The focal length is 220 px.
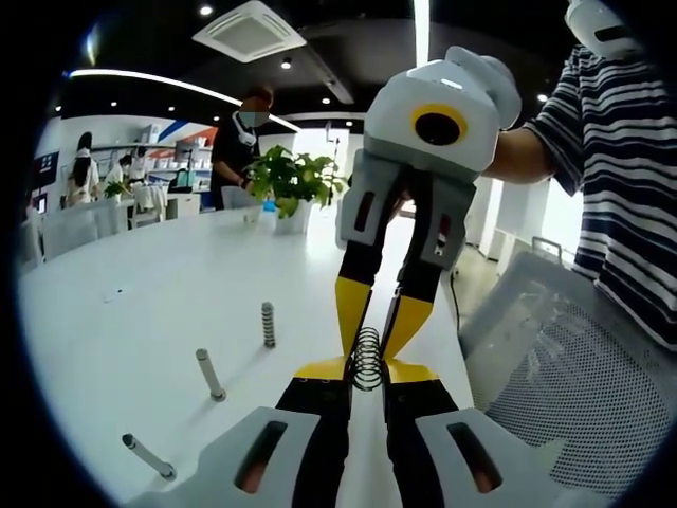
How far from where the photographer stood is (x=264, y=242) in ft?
2.17

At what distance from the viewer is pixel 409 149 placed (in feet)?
0.38

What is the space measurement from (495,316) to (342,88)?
380.2cm

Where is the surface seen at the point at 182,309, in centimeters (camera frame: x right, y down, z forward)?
(-27.5, 7.6, 26.6)

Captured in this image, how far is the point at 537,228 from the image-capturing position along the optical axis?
2836mm

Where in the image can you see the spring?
(365, 359)

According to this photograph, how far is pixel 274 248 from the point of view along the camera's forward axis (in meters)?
0.62

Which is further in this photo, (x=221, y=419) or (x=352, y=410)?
(x=352, y=410)

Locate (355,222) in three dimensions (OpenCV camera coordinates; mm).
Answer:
(-1, -22, 128)

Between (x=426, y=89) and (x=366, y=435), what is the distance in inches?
9.60

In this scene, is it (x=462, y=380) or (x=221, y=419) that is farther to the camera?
(x=462, y=380)

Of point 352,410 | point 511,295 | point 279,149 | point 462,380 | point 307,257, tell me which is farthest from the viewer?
point 279,149

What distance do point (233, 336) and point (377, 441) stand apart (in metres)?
0.21

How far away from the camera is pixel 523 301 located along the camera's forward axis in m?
0.25

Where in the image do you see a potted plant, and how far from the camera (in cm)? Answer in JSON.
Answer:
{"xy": [291, 180], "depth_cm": 72.9}

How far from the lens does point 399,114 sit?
0.297 ft

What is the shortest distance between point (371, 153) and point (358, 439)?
0.732ft

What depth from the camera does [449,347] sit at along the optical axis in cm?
29.1

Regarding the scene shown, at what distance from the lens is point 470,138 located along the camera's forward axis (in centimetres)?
9.0
